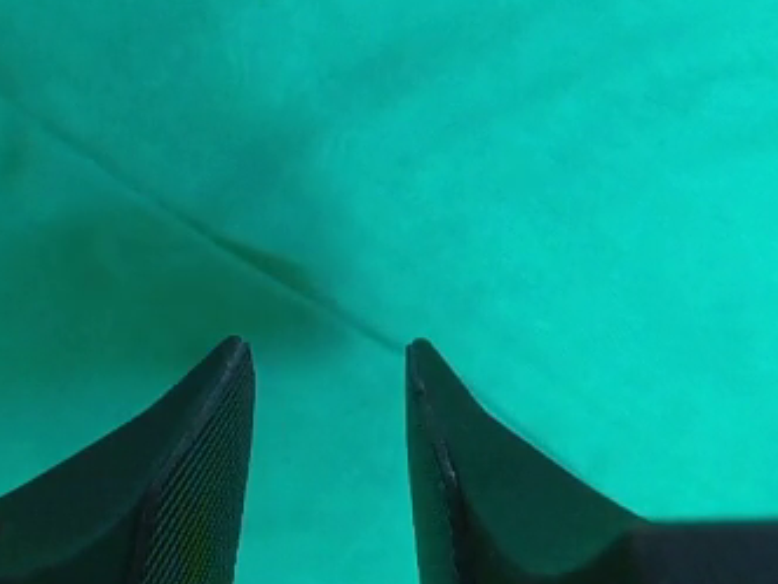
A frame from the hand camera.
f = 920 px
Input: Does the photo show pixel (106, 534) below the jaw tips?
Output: yes
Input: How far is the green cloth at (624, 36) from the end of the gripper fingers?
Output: 3.2 inches
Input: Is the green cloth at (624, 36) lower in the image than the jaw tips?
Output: no
